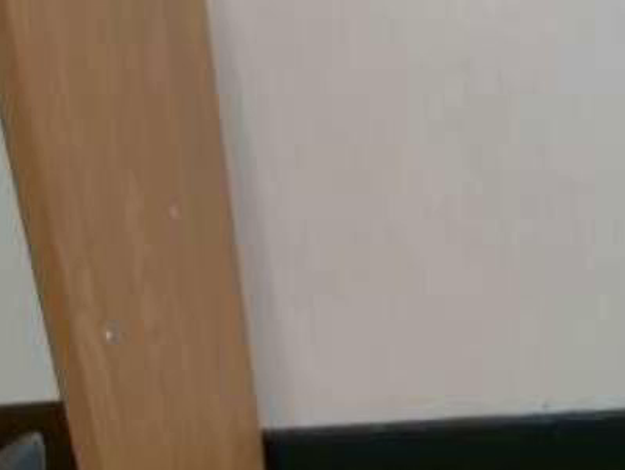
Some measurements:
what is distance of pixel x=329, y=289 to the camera 0.76 m
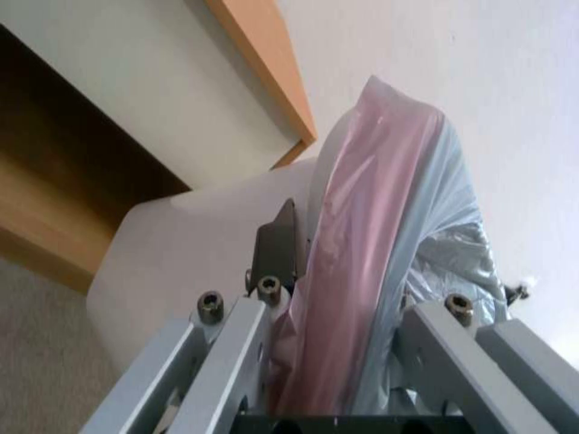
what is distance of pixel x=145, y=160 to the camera 0.63 m
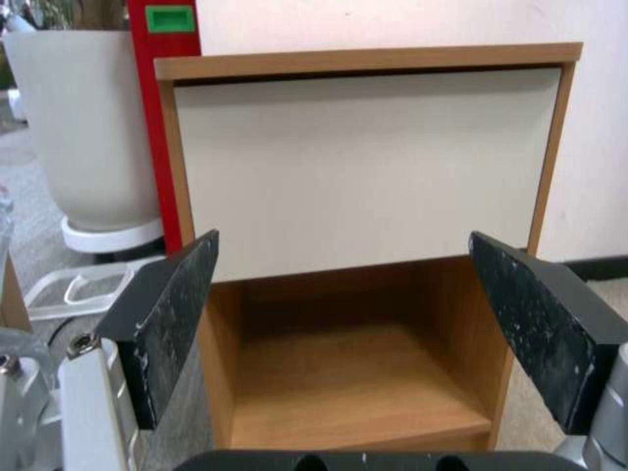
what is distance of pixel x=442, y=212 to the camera 0.34 m
